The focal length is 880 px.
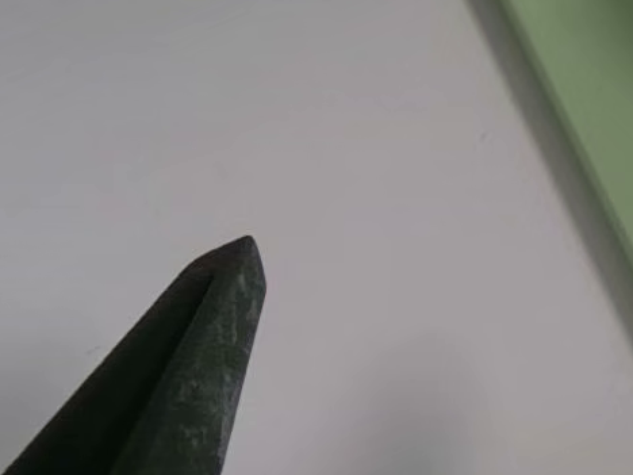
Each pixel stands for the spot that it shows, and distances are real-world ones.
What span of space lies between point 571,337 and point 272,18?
138 mm

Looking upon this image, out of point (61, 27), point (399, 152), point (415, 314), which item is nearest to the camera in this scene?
point (415, 314)

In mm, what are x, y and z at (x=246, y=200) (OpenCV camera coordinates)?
(-18, -10, 263)

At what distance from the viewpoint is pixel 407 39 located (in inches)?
11.03

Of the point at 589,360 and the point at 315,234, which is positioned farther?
the point at 315,234

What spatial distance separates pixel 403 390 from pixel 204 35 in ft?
0.421

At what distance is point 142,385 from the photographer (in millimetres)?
98

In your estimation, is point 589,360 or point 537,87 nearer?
point 589,360

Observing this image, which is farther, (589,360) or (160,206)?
(160,206)

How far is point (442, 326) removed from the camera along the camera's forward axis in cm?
24.0

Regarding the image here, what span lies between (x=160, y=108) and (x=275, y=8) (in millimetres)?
49

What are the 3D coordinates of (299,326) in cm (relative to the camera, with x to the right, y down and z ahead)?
(-0.4, 2.5, 24.5)

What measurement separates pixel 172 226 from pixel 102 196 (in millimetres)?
22

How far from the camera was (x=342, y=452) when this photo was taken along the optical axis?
9.04 inches

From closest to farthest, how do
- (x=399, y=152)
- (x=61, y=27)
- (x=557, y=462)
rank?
(x=557, y=462) → (x=399, y=152) → (x=61, y=27)

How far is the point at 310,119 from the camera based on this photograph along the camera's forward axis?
272 millimetres

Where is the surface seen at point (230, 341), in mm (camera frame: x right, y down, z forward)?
(-10, 13, 116)

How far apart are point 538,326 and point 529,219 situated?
33 mm

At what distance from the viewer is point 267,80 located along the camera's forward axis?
0.915ft

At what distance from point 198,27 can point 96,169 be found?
0.055 metres

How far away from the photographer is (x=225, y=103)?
0.277m

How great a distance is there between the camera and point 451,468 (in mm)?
224

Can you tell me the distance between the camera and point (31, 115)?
0.924 feet
